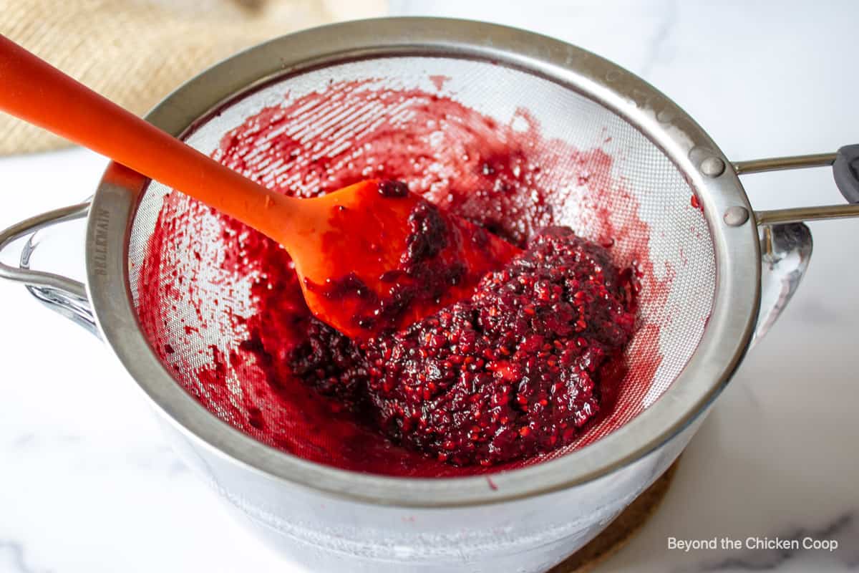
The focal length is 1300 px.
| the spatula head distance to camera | 0.408 metres |
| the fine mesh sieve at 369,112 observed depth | 0.439 metres |
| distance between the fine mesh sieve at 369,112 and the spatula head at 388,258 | 0.059 metres |
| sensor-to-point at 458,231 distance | 0.420 metres |
